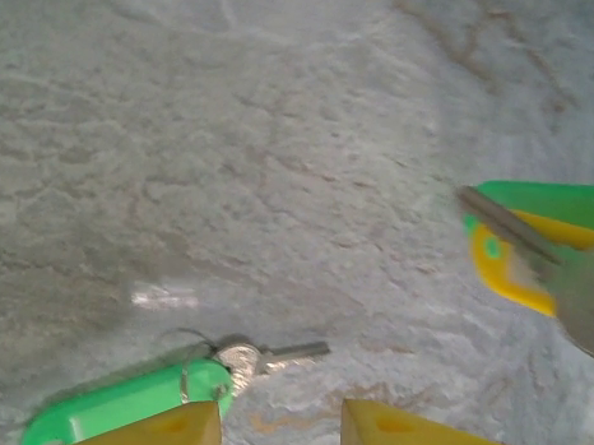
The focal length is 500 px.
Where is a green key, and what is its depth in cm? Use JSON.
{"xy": [83, 416], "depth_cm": 10.7}
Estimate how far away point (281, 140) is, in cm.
11.4
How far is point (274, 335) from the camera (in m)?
0.133
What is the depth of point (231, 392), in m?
0.129
